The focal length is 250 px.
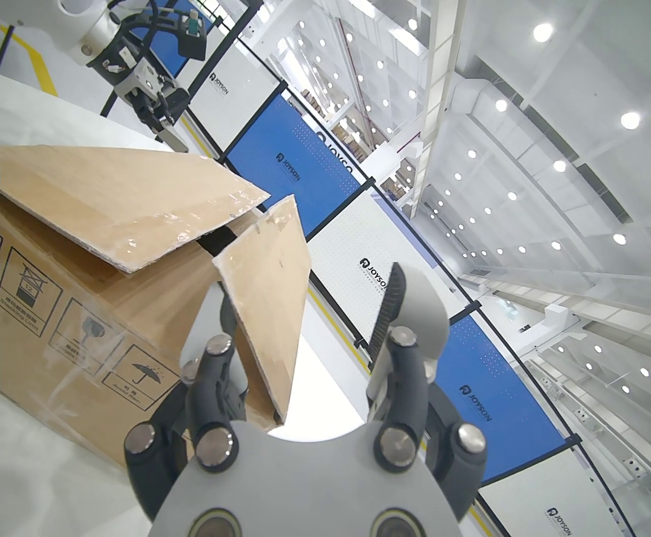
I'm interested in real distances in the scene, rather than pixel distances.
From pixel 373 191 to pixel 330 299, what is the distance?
45.92 inches

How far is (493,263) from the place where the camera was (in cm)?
713.9

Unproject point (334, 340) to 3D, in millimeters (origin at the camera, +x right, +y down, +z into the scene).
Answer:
(120, 604, 2051)

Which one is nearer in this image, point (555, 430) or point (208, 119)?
point (555, 430)

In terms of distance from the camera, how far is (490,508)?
2113 millimetres

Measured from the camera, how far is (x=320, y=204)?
258.8 cm

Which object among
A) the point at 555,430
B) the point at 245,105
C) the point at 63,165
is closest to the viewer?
the point at 63,165

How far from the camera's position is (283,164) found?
8.838 feet

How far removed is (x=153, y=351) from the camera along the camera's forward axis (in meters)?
0.138

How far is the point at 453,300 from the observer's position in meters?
2.204

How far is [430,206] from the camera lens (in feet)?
24.198

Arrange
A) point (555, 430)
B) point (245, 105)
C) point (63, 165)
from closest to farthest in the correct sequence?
point (63, 165), point (555, 430), point (245, 105)

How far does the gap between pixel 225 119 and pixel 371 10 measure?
354.6cm

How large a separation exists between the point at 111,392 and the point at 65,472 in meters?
0.099

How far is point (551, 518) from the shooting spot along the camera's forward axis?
1931 mm

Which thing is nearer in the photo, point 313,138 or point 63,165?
point 63,165

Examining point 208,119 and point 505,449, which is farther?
point 208,119

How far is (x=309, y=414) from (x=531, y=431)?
2.711m

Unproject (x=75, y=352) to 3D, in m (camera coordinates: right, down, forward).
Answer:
(-0.148, 0.050, 0.140)

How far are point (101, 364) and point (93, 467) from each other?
125 millimetres

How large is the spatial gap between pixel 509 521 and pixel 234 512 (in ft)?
11.633

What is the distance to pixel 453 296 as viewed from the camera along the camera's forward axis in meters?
2.206

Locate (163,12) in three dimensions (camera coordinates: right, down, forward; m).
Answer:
(-0.192, -0.316, 0.266)
